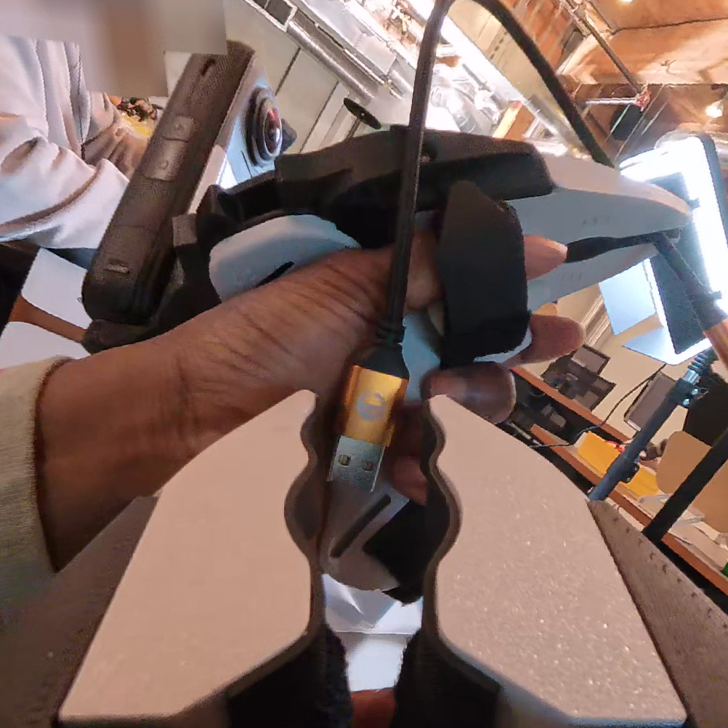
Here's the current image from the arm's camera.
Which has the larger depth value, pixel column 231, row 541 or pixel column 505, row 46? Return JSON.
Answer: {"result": "pixel column 505, row 46"}
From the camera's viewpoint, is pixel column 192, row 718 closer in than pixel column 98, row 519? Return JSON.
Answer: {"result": true}
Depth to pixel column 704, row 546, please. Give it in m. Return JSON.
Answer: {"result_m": 1.91}
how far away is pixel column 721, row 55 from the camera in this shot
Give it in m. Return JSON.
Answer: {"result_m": 4.05}
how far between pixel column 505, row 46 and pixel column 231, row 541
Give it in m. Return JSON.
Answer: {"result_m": 5.50}
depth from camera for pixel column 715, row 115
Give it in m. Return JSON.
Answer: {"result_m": 4.69}
